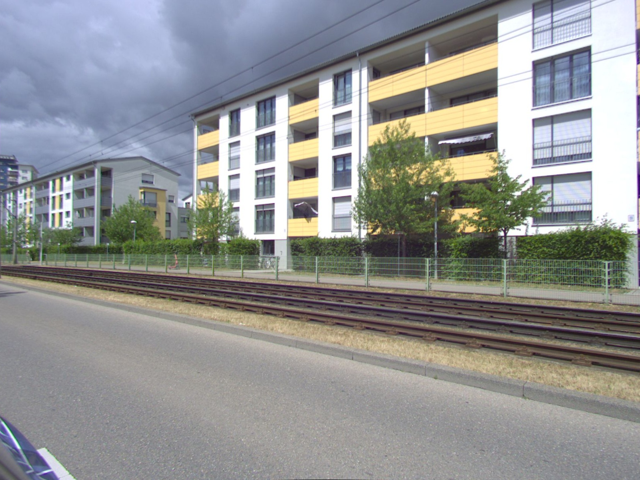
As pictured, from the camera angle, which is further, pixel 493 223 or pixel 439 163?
pixel 439 163

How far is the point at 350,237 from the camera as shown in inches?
1013

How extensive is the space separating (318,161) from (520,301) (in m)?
20.7

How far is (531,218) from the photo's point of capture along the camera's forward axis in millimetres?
18718

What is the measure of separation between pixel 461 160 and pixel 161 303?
16529 millimetres

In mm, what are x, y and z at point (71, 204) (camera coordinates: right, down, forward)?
(-37348, -5182, 60954)

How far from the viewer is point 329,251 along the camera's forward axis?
75.6 ft

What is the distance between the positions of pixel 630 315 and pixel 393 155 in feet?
43.9

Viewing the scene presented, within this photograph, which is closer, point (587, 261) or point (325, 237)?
point (587, 261)

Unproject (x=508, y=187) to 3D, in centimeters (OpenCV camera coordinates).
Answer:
(770, -207, 1613)

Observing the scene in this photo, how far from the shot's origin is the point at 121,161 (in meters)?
58.2

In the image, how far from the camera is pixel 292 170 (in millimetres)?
30146

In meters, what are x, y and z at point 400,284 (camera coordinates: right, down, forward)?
(3.21, 1.73, 15.80)

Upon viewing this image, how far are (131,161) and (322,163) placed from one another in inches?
1685

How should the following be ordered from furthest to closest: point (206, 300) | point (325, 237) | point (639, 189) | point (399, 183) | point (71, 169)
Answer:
point (71, 169) → point (325, 237) → point (399, 183) → point (639, 189) → point (206, 300)

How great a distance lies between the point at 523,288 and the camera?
13684 millimetres

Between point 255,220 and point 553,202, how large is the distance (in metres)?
21.2

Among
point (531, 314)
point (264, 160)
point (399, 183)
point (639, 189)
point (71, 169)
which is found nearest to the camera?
point (531, 314)

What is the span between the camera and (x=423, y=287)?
47.5 feet

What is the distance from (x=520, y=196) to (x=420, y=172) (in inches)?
182

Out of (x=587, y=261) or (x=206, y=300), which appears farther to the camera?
(x=587, y=261)

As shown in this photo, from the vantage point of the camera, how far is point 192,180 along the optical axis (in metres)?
37.7

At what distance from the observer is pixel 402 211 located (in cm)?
1833
